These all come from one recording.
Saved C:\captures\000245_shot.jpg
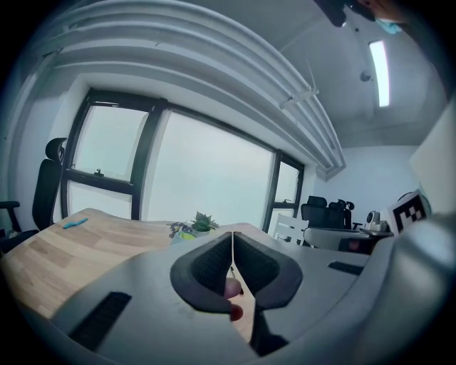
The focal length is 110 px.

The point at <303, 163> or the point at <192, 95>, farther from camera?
point at <303, 163>
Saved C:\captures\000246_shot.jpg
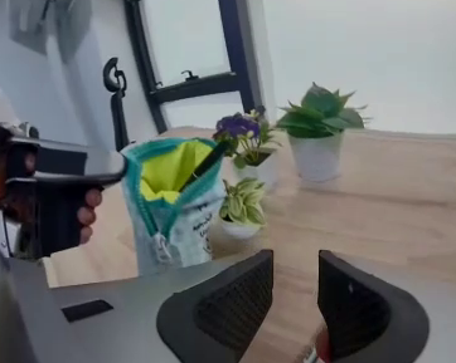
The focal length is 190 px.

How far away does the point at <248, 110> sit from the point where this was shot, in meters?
0.97
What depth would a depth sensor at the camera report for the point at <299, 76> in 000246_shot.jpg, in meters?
0.79
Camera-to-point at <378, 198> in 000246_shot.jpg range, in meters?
0.23
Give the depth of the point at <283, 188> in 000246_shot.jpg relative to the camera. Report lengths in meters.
0.34
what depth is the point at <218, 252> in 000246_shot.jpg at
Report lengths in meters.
0.27
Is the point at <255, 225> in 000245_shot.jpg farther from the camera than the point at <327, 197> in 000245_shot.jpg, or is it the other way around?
point at <327, 197> in 000245_shot.jpg
